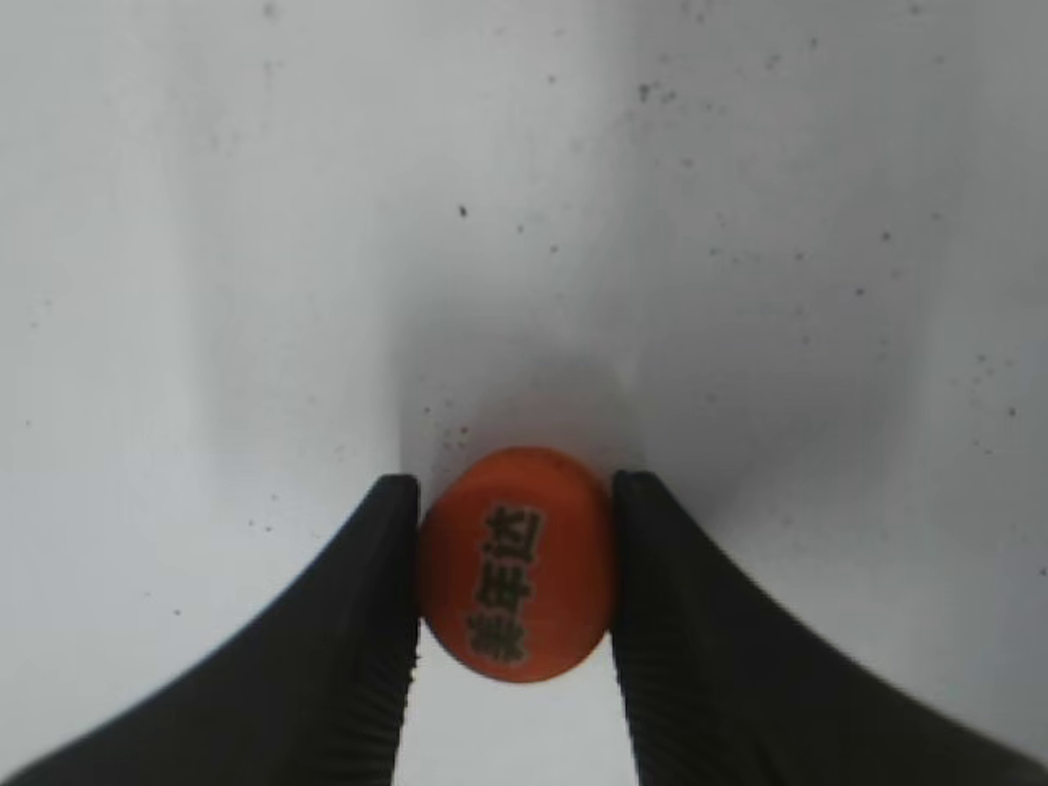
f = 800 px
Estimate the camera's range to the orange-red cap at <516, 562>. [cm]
11
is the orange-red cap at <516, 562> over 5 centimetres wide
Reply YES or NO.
NO
